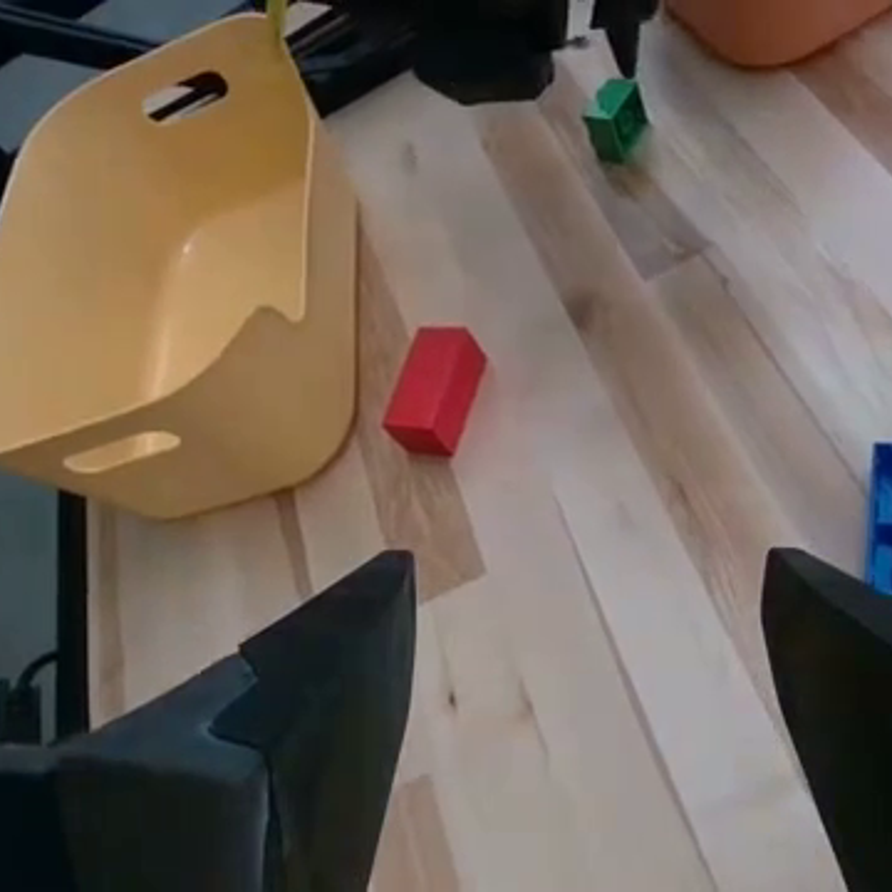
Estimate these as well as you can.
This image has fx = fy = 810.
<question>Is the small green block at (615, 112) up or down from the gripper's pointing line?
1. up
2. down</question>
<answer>1</answer>
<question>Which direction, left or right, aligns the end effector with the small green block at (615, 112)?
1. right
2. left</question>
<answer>1</answer>
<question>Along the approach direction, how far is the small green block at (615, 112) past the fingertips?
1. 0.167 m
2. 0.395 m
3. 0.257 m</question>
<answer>2</answer>
